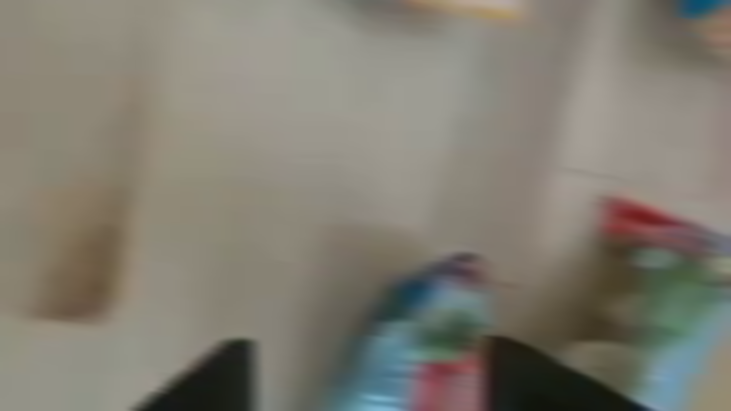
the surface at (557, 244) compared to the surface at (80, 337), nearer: the surface at (80, 337)
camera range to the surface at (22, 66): 139 mm
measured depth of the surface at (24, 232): 144 mm
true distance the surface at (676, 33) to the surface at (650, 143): 26 mm
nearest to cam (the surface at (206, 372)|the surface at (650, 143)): the surface at (206, 372)
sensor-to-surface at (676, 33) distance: 187 mm
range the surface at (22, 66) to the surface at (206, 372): 83 mm
